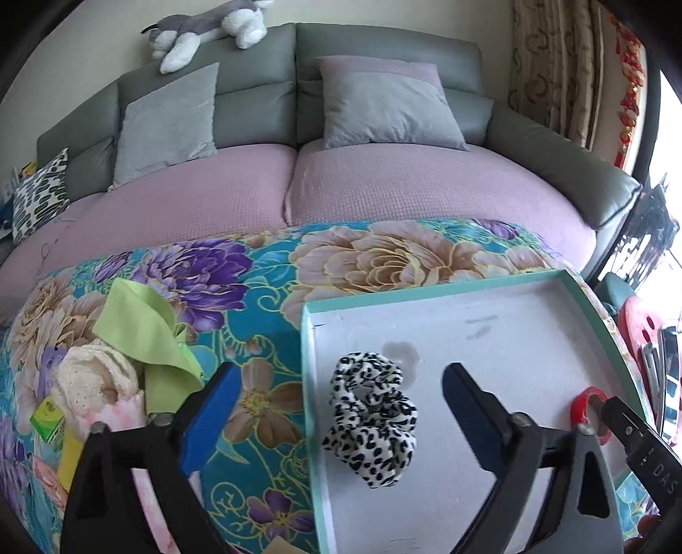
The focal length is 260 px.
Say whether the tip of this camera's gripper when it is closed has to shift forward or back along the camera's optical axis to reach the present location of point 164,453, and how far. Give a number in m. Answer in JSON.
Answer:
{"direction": "back", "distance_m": 0.079}

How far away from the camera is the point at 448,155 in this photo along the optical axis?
21.72 inches

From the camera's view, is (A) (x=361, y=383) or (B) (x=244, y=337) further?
(B) (x=244, y=337)

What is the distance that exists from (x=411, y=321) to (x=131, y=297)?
0.240m

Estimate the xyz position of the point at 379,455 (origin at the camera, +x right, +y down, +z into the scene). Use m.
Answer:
(0.020, 0.081, 0.112)

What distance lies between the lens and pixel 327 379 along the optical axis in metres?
0.190

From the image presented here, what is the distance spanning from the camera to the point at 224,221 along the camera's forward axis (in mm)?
378

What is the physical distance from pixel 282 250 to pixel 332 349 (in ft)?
0.477

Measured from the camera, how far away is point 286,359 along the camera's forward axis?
207 millimetres

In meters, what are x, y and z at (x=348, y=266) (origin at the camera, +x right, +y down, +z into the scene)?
(0.010, -0.028, 0.278)

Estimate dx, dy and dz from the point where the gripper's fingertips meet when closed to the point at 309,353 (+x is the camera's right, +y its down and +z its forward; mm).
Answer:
(-22, 9, 57)

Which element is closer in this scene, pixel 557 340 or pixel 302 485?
pixel 302 485

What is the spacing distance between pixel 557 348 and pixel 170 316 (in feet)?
1.135

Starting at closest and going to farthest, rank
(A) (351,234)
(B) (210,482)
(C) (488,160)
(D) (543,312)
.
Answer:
(B) (210,482), (D) (543,312), (A) (351,234), (C) (488,160)

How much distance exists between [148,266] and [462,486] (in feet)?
1.364

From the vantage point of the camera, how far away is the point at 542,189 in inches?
18.98

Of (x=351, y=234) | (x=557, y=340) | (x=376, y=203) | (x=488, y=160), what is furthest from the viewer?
(x=488, y=160)

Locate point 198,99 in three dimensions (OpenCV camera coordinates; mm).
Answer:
(-440, -606, 558)

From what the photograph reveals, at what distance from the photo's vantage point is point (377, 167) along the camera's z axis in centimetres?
48.3

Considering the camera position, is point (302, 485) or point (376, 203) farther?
point (376, 203)

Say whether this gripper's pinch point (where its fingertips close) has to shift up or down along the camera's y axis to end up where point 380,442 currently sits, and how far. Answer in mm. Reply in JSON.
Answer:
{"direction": "down", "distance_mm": 41}

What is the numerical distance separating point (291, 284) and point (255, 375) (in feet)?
0.332

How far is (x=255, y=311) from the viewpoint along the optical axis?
0.240 metres

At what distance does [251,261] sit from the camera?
0.286 metres

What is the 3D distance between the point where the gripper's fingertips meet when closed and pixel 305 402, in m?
0.044

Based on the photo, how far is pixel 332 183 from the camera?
1.460 ft

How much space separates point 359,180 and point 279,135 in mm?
495
